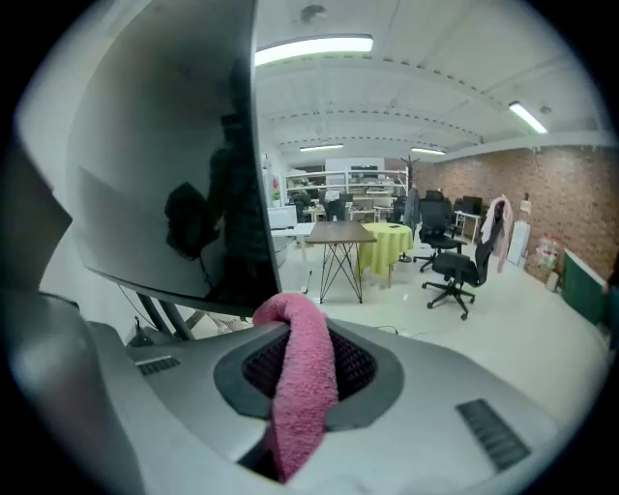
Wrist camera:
depth of the yellow-green cover at (387, 243)
I need it in centimetres.
=> The yellow-green cover at (387, 243) sits about 143 cm away.
Farther one, point (414, 325) or point (421, 259)?
=> That would be point (421, 259).
Point (270, 118) vs point (440, 243): is the first one nearer the camera?
=> no
Estimate the camera's range to point (319, 115). I need it in centimetres.
=> It's about 243 cm away.
The yellow-green cover at (387, 243) to point (421, 259), how far? I need it in centimetres.
=> Approximately 124 cm.
